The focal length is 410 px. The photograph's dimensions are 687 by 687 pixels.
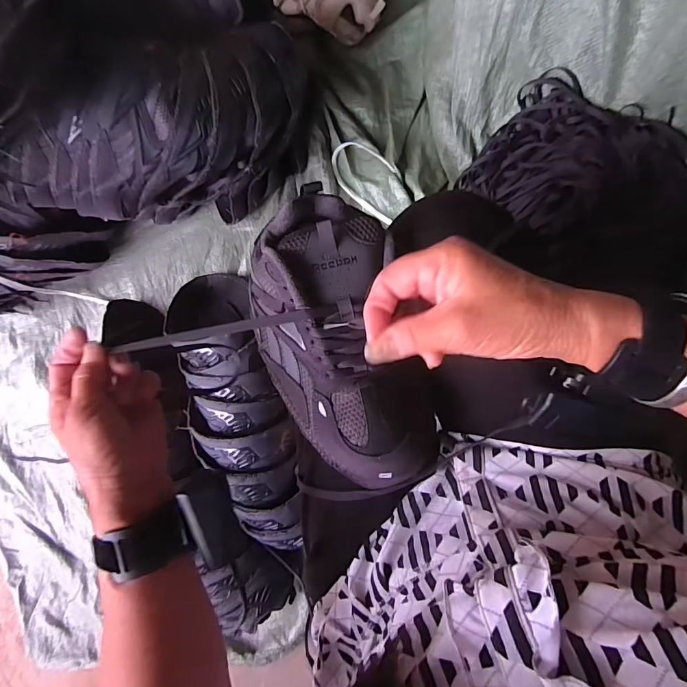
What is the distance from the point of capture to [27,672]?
840 mm

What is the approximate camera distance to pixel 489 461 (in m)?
0.339

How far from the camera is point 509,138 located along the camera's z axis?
66.8cm

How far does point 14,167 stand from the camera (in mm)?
525

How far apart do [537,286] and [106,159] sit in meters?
0.535

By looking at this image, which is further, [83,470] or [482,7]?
[482,7]

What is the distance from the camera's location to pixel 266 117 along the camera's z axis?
0.540 m

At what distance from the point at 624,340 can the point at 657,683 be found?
0.519 feet

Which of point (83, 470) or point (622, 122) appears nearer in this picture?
point (83, 470)

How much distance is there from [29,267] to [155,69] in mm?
430

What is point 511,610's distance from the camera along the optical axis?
215 mm

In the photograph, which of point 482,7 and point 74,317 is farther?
point 74,317

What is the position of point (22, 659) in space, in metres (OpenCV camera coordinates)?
(-0.655, 0.644, 0.830)

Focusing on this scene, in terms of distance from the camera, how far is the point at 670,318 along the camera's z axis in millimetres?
593

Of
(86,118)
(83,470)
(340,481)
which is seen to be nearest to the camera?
(83,470)

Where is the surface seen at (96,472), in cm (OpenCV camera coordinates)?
(-17.3, 9.0, 28.5)

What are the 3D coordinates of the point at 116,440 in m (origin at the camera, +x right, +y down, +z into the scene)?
(-0.162, 0.069, 0.290)

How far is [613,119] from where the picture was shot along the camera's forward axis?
1.910 ft

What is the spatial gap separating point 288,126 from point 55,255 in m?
0.476

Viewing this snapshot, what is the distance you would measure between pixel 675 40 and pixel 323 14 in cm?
52.0

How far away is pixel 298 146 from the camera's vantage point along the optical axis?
2.424 feet

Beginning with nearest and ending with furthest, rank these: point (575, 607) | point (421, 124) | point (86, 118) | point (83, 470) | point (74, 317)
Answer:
point (575, 607) → point (83, 470) → point (86, 118) → point (421, 124) → point (74, 317)

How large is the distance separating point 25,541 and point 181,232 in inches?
28.00
